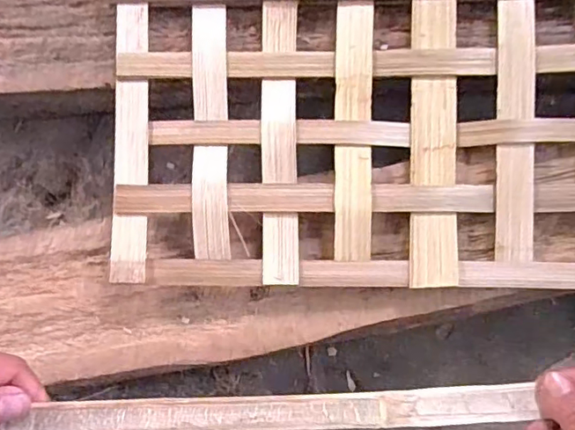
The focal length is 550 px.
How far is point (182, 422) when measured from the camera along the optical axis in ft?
1.043

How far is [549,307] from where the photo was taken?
419 mm

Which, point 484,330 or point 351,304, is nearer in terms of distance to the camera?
point 351,304

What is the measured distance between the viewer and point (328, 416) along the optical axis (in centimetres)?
32.3

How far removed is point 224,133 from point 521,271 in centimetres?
22.9

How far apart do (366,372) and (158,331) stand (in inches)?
6.46

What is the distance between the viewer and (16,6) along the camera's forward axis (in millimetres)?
444

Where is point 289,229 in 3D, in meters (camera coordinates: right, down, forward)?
(0.002, 0.011, 0.384)

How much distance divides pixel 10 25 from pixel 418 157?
0.325m

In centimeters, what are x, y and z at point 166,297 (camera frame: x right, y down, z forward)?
(-8.8, 6.1, 39.7)

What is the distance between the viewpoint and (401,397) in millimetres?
330

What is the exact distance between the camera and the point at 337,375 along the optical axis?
1.390ft

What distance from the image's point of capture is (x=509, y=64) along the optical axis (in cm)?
39.1

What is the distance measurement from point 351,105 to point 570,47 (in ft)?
0.511

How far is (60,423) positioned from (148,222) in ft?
0.489

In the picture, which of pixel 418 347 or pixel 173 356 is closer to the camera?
pixel 173 356

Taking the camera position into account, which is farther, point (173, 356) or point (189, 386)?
point (189, 386)

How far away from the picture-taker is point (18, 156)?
480mm

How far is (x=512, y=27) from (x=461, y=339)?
0.230m

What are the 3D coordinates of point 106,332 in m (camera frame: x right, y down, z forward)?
(-0.132, 0.087, 0.394)

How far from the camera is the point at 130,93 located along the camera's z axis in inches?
16.25
